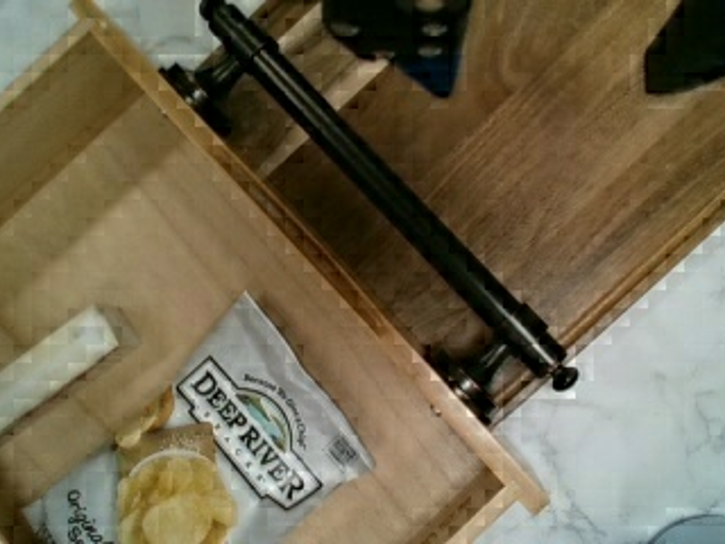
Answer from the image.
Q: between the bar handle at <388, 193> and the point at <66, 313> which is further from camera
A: the point at <66, 313>
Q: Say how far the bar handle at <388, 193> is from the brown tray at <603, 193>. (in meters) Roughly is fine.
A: 0.15 m
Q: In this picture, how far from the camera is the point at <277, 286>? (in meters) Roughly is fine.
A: 0.45 m
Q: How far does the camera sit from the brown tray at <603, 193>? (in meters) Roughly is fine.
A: 0.44 m
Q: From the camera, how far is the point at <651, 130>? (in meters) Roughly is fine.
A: 0.44 m
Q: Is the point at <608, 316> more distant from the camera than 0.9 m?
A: no
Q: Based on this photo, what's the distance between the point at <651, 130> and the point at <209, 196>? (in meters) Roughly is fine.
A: 0.29 m
